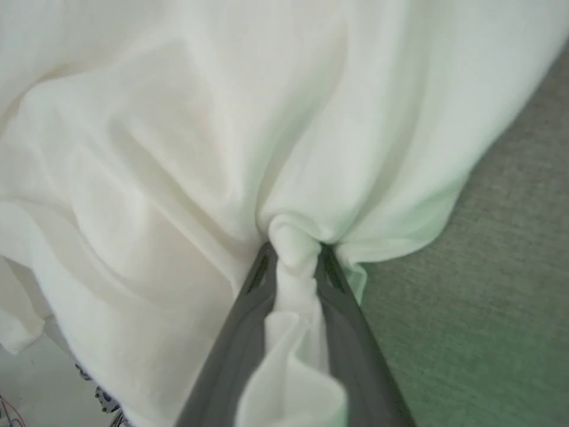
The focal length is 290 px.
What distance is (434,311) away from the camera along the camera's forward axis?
0.298 ft

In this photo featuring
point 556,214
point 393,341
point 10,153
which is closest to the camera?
point 556,214

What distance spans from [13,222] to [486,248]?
197mm

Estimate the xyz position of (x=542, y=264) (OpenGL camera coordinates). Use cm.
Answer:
(7.2, -1.4, -7.7)

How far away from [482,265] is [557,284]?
19 millimetres

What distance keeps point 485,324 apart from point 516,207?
0.04 m

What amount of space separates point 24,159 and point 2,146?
21 millimetres

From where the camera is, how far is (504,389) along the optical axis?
83 millimetres

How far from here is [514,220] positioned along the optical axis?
8.0cm

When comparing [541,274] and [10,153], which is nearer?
[541,274]

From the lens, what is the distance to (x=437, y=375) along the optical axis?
0.09 m

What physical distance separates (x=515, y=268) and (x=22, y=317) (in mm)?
236

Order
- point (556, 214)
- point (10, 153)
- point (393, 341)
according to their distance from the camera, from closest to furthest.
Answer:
point (556, 214)
point (393, 341)
point (10, 153)

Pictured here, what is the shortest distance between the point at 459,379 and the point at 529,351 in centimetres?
2.2

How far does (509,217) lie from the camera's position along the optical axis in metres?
0.08

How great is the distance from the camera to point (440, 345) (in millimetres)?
91

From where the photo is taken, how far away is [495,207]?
82 mm

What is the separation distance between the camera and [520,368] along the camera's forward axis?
0.08 m

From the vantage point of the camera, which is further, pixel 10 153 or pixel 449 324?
pixel 10 153

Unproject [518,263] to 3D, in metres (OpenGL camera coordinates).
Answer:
(0.067, -0.014, -0.080)

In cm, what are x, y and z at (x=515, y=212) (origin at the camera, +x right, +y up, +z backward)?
(6.6, 0.0, -8.0)

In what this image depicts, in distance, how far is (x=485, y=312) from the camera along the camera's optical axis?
0.08m
